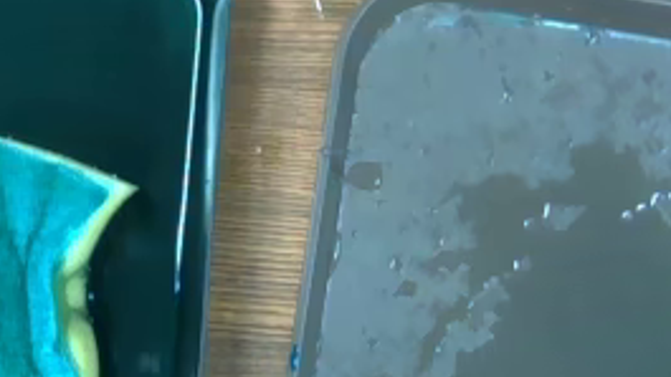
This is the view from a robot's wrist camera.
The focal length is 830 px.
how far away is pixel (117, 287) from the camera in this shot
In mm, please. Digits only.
315
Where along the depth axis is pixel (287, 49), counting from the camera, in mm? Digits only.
332
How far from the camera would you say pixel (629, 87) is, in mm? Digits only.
355
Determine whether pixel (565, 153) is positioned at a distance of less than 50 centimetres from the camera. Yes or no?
yes
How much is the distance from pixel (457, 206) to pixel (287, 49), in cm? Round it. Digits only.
9
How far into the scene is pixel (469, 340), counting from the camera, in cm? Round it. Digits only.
34
